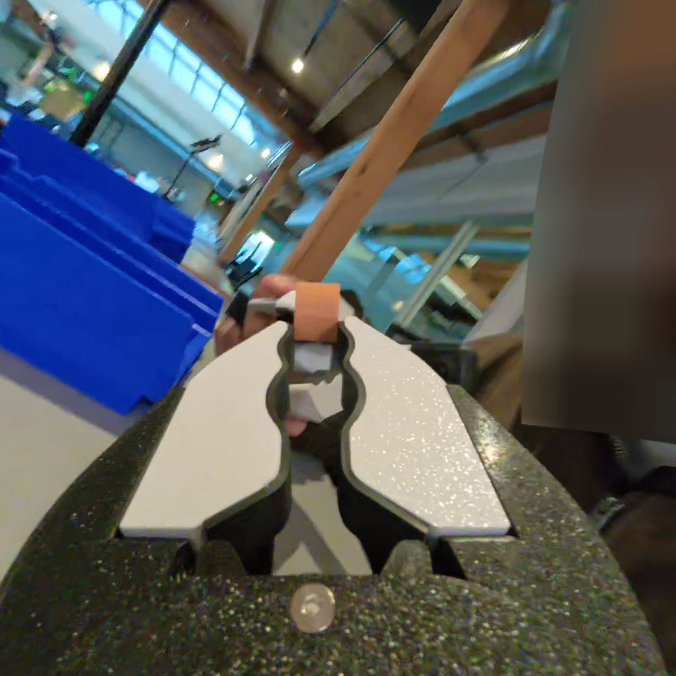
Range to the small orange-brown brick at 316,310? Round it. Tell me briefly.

It's roughly 0.13 m from the lens.

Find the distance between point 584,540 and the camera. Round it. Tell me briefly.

Point 584,540 sits about 0.06 m away.

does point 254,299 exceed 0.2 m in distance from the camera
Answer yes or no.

Yes

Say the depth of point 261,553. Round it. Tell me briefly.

The depth is 0.26 m.

